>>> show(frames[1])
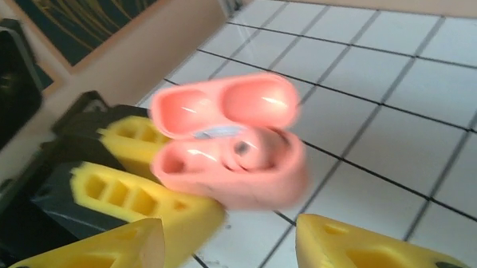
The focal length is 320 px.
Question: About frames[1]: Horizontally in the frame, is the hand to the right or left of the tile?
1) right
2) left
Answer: 2)

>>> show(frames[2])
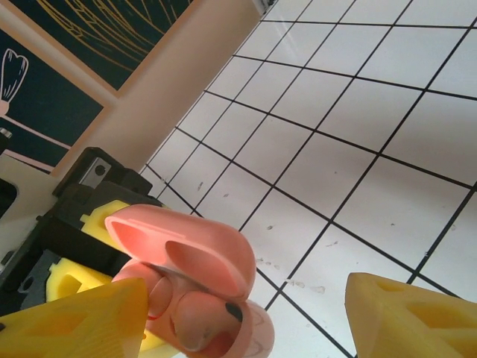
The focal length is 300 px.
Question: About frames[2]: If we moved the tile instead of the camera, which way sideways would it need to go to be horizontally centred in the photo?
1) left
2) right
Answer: 1)

